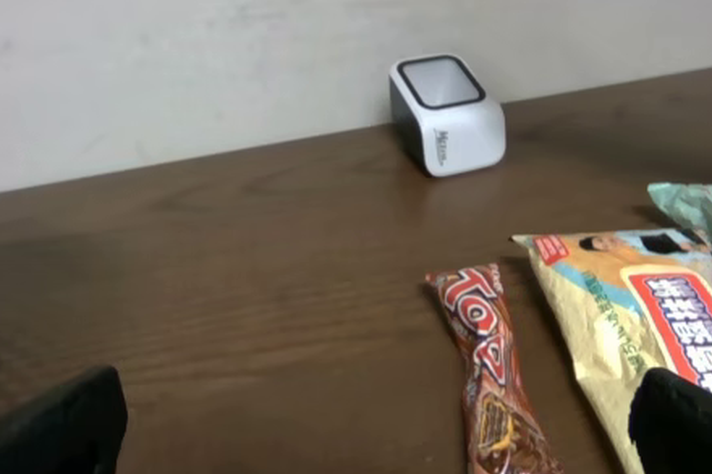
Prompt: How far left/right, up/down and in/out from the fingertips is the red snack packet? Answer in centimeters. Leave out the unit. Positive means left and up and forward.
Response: -6.4, -13.6, +8.9

